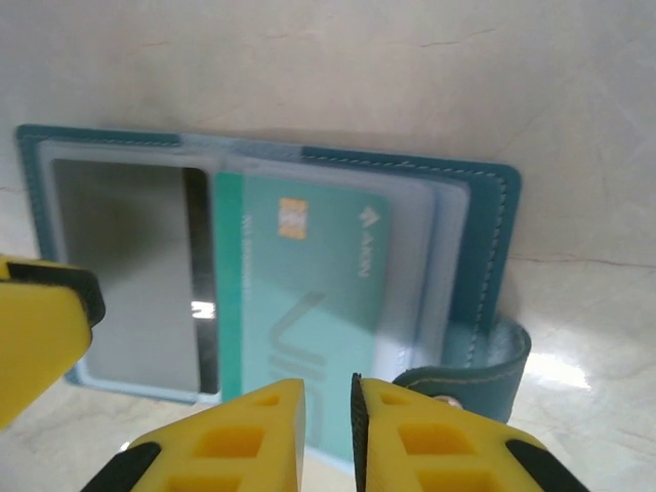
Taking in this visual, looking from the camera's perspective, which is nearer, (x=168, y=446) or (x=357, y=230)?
(x=168, y=446)

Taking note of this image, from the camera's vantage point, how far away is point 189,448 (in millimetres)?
62

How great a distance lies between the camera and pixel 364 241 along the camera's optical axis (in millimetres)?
107

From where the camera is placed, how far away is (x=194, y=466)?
57 millimetres

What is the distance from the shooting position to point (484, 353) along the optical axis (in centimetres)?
10.7

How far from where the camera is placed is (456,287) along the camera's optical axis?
0.345 ft

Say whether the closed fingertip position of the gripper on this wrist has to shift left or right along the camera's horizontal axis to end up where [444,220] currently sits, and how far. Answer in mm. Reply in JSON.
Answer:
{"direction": "right", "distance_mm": 28}

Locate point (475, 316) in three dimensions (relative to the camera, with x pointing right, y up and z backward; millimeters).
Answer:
(40, -18, -107)

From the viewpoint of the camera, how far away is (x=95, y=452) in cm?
20.8

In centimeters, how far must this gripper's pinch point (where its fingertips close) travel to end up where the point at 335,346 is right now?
2.7

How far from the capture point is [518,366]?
0.097 m

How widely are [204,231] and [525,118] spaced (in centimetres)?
9.4

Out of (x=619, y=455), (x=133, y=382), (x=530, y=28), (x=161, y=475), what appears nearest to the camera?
(x=161, y=475)

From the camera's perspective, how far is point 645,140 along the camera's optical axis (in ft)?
0.290

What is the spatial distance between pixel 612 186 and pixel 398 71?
5.8 cm

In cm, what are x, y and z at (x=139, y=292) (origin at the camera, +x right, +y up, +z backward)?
(-6.6, -1.6, -14.3)

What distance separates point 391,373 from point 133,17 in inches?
5.24

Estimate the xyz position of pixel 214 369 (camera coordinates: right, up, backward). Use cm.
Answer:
(-3.9, -4.4, -14.4)

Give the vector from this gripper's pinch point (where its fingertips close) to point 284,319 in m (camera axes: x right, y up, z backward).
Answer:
(-0.013, 0.013, -0.029)

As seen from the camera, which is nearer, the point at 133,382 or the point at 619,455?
the point at 619,455

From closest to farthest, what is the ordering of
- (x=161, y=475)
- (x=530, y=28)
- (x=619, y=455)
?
(x=161, y=475), (x=530, y=28), (x=619, y=455)

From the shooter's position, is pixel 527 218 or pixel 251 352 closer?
pixel 527 218

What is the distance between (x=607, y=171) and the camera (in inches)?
3.65

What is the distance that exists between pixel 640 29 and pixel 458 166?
4.4cm

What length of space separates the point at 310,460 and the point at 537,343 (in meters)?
0.096

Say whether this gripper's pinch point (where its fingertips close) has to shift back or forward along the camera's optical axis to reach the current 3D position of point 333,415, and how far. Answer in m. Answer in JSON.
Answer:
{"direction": "forward", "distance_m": 0.035}

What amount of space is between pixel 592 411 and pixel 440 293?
5.6 centimetres
